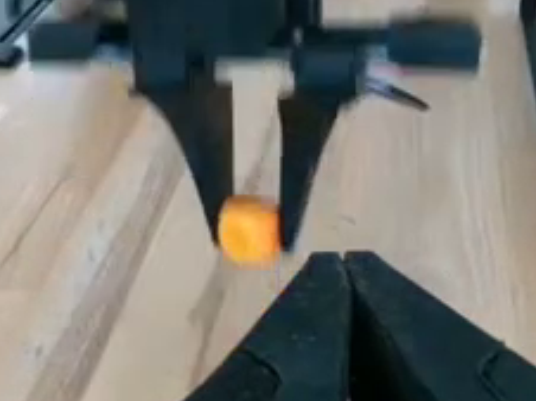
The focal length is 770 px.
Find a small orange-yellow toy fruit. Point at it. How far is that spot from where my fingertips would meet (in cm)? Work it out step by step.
Where the fingertips would meet: at (337, 282), depth ~ 10.9 cm
Small orange-yellow toy fruit: at (247, 217), depth ~ 32.1 cm
Ahead = object depth - fingertip depth = 32.1 - 10.9 = 21.2 cm
Right of the fingertips ~ -1.7 cm
Down from the fingertips ~ 0.9 cm
Straight-line distance = sqrt(ahead**2 + right**2 + down**2) = sqrt(21.2**2 + (-1.7)**2 + 0.9**2) = 21.3 cm
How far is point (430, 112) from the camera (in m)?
0.511
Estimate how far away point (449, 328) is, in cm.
7.9
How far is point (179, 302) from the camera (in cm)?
37.8
